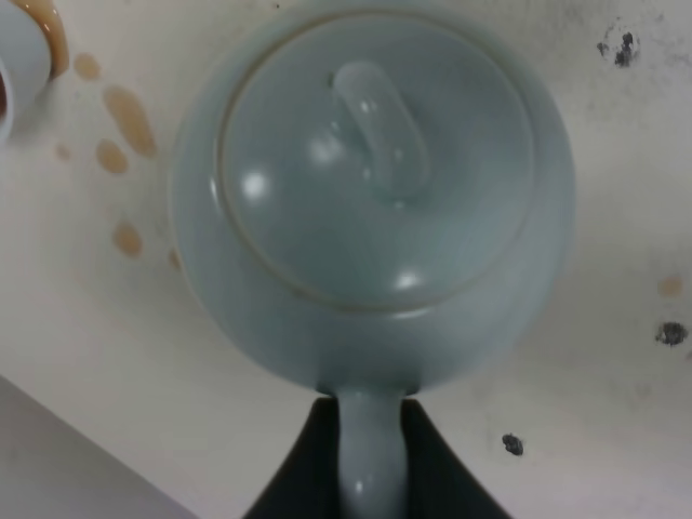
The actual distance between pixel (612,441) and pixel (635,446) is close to 8 mm.
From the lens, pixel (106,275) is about 305 mm away.
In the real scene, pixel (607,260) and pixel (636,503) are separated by 118 mm, point to point.
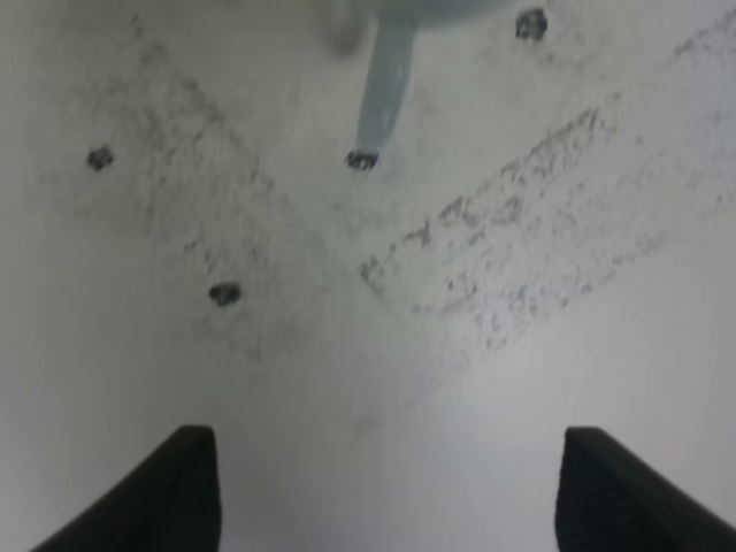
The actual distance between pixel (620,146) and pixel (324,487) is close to 169 mm.
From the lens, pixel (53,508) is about 272 mm away.
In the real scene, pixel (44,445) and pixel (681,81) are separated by 263 mm, point to point.
